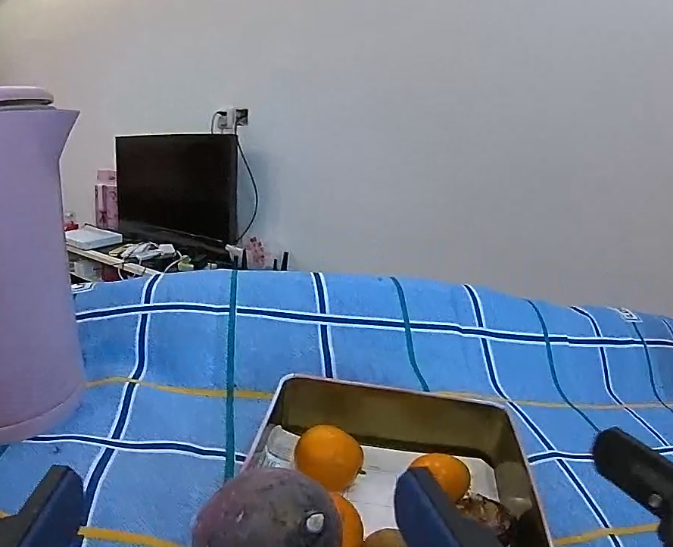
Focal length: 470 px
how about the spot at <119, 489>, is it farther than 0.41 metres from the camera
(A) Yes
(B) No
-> B
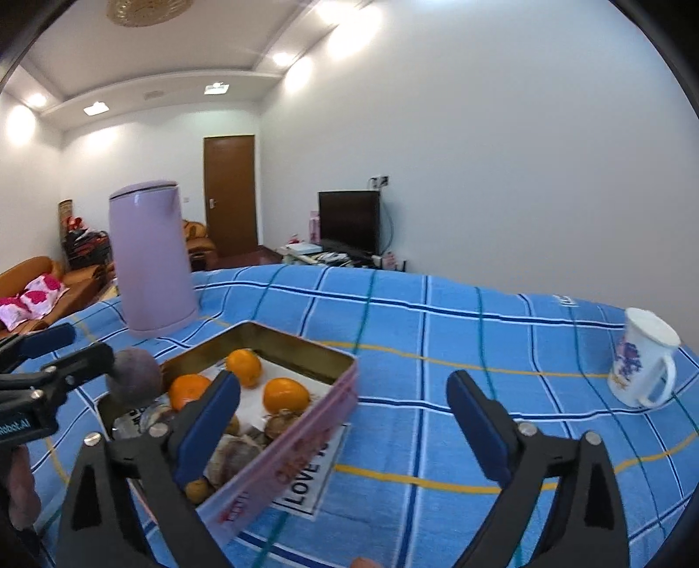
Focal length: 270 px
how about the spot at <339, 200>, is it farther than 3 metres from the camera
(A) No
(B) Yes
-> A
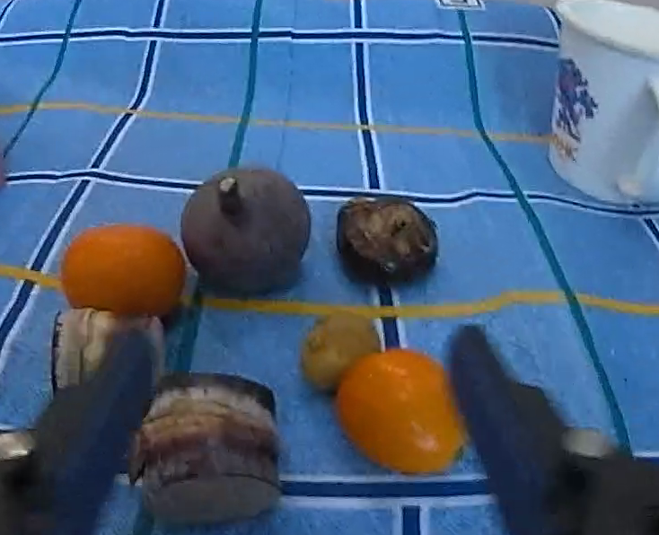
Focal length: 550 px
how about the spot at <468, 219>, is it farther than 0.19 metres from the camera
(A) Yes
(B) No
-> A
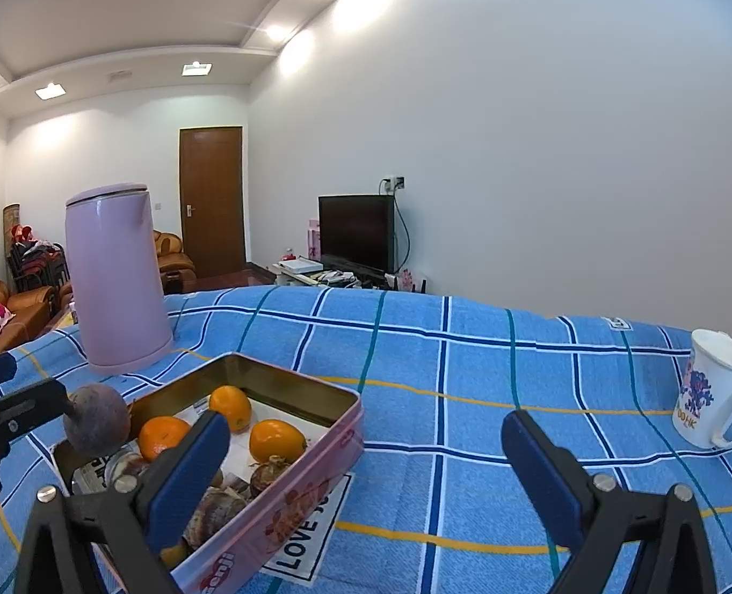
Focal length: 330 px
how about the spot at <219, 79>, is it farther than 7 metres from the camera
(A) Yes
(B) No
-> B
